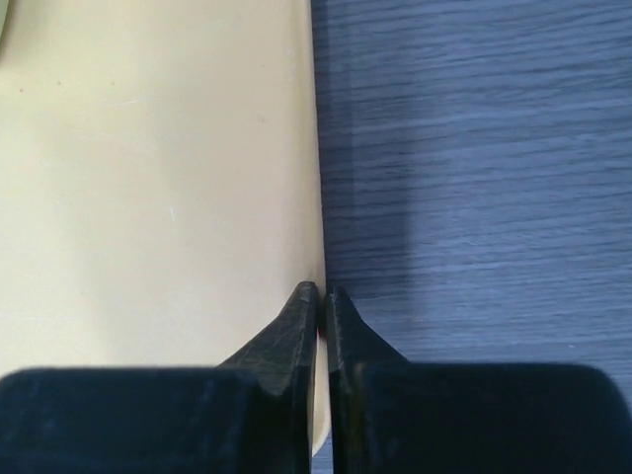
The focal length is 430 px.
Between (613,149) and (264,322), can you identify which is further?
(264,322)

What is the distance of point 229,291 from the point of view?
15.4 centimetres

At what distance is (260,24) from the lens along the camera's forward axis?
0.12m

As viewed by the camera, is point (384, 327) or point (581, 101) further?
point (384, 327)

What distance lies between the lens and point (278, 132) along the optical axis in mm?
133

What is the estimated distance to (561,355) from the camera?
0.14 meters

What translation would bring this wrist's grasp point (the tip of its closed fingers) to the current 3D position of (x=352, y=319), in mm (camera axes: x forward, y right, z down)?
(-42, 7, 1)

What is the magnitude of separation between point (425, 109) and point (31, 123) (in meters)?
0.13

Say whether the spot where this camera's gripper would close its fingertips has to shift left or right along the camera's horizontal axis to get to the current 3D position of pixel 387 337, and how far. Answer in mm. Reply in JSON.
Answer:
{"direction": "right", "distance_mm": 24}

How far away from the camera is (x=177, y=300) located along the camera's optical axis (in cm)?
15.9

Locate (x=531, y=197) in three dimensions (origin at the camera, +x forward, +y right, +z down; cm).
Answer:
(12.9, 6.7, -1.2)

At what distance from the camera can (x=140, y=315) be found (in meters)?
0.16

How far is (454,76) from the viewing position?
121mm

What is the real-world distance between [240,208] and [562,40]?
0.11m

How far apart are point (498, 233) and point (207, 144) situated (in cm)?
9.7

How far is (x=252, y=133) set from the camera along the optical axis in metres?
0.13

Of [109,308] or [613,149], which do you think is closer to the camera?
[613,149]

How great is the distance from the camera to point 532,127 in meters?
0.12

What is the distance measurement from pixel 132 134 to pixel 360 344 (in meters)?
0.10

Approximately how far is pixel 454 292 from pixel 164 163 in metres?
0.11

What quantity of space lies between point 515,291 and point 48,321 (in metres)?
0.18

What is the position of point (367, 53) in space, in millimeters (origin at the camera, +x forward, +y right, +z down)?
(123, 15, -53)

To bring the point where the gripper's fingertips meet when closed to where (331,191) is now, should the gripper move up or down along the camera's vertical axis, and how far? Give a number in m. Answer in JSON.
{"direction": "up", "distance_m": 0.035}

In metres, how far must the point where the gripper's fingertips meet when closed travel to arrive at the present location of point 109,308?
0.08

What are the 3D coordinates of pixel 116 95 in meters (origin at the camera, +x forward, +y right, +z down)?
(0.137, -0.063, -0.045)
